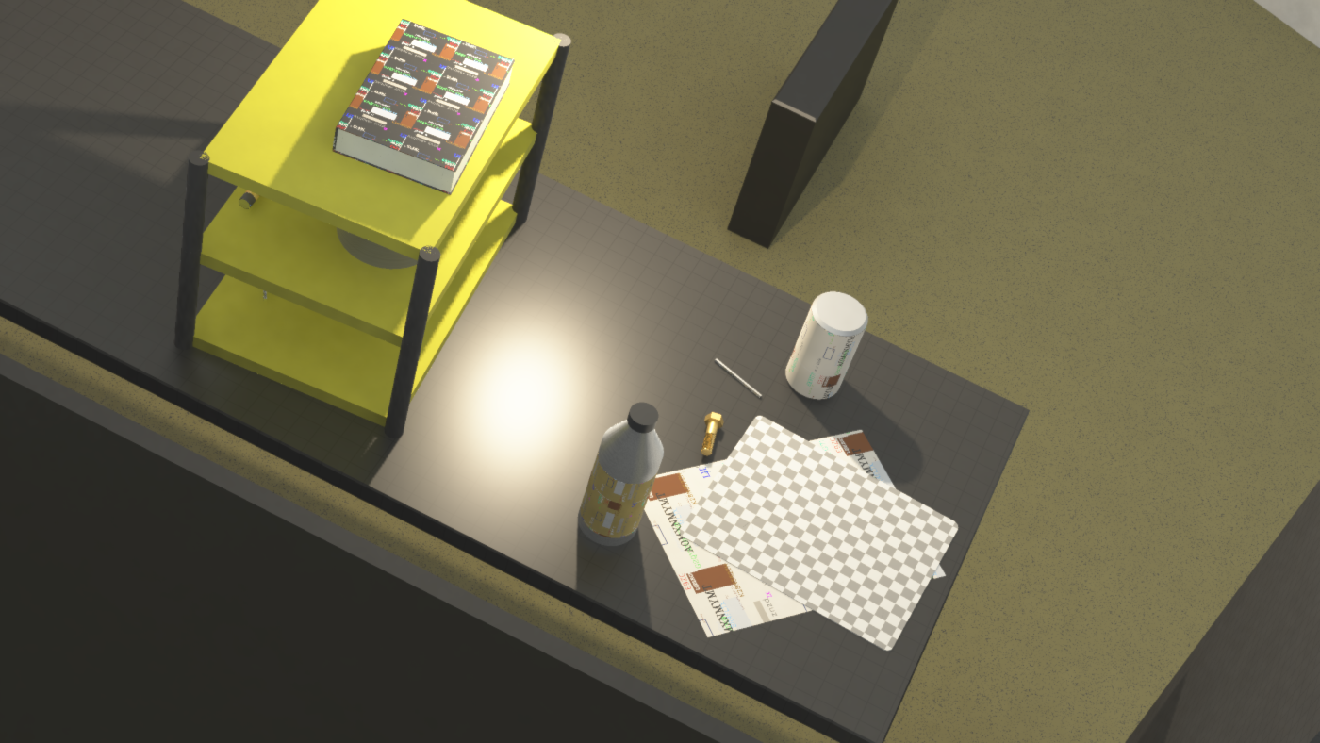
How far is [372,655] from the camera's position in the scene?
1.995 metres

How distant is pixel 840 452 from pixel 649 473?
0.326 m

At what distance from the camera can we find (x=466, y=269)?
2.508 m

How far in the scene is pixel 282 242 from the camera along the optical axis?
7.518 feet

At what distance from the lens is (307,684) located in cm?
207.5

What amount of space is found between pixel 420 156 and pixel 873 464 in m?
0.652

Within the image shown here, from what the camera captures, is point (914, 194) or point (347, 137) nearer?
point (347, 137)

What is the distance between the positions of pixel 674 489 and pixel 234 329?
51.4 centimetres

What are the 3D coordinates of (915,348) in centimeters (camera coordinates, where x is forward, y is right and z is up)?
(362.5, 42.8, 3.9)

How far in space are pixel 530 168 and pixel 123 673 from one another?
0.743 metres

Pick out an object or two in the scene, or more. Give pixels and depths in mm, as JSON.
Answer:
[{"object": "book", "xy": [423, 107], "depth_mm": 2225}, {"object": "bolt", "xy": [711, 432], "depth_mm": 2433}]

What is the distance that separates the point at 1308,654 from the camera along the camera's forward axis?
2.121 meters

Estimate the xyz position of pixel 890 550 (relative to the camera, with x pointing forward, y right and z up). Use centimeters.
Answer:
(239.9, 25.5, -19.8)

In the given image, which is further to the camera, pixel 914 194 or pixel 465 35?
pixel 914 194

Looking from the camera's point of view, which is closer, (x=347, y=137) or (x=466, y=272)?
(x=347, y=137)

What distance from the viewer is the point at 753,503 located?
7.872ft

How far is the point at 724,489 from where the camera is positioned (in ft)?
7.882

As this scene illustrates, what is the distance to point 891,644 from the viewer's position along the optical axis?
7.600 ft
